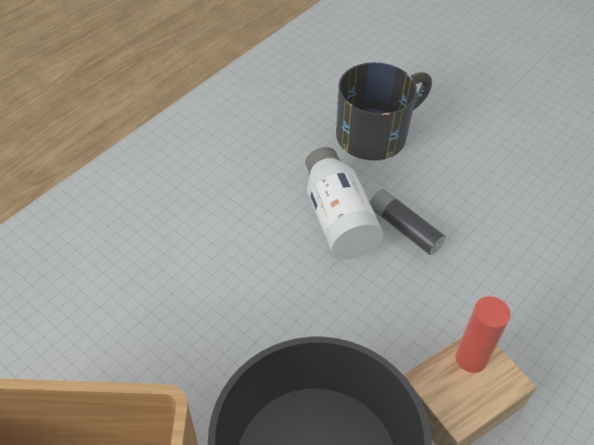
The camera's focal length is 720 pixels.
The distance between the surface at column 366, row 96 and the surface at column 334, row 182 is 14.2 cm.
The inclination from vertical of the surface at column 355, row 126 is 1°.
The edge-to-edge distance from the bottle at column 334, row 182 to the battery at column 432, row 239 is 0.7 cm.
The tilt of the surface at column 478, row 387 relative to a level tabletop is 0°.
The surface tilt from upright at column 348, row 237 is 0°.
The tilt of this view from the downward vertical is 38°.
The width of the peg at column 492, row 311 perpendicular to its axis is 2.3 cm.
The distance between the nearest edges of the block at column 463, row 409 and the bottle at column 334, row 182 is 11.0 cm.
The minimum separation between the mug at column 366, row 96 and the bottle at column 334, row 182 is 2.7 cm.
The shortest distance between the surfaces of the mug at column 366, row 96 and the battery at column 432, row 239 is 4.9 cm.
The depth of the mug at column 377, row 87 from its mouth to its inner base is 5.6 cm.
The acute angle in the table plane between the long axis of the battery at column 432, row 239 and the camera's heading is 44°.
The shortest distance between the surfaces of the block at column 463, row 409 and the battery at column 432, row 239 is 8.7 cm.
